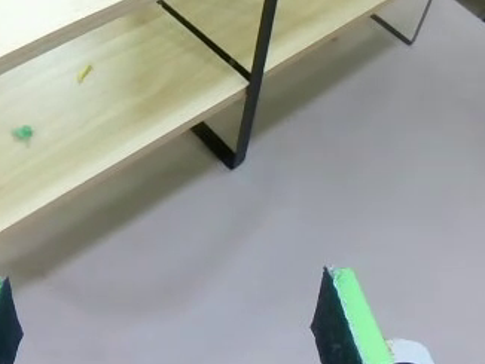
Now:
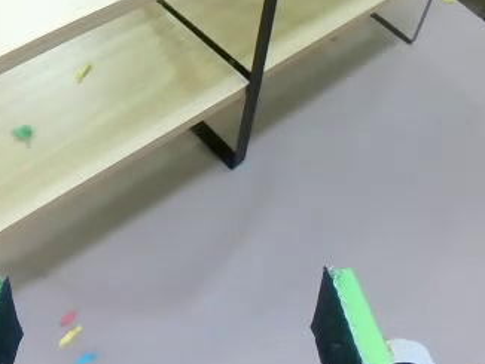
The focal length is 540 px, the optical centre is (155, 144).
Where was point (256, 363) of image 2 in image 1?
[256, 363]
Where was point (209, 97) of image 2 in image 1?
[209, 98]
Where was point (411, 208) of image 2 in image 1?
[410, 209]
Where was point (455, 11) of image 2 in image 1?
[455, 12]
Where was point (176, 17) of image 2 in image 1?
[176, 17]
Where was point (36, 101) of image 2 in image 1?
[36, 102]
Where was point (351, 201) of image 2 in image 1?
[351, 202]
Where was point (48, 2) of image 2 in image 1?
[49, 2]
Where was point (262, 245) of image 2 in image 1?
[262, 246]
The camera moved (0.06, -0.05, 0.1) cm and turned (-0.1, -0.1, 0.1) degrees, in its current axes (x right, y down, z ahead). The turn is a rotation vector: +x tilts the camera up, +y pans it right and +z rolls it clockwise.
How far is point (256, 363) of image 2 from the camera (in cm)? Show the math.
Match in image 1: (256, 363)
Lens distortion: too large to triangulate
Depth by eye ≈ 53.7 cm
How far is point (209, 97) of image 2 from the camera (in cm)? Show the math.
Match in image 1: (209, 98)
Lens distortion: small
With the camera's turn undone = (209, 98) rotated by (0.1, 0.1, -0.1) degrees = (210, 97)
Disparity in x = 210 - 209 = 1 px, too small to triangulate
Depth by eye ≈ 54.2 cm
